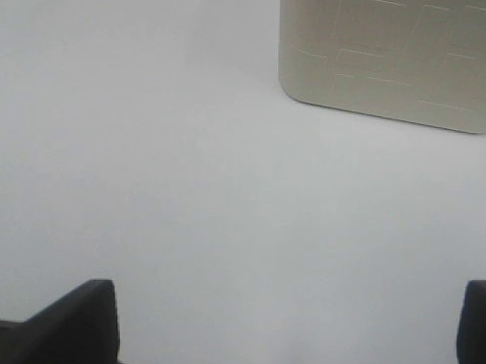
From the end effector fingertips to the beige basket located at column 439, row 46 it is 291 mm.
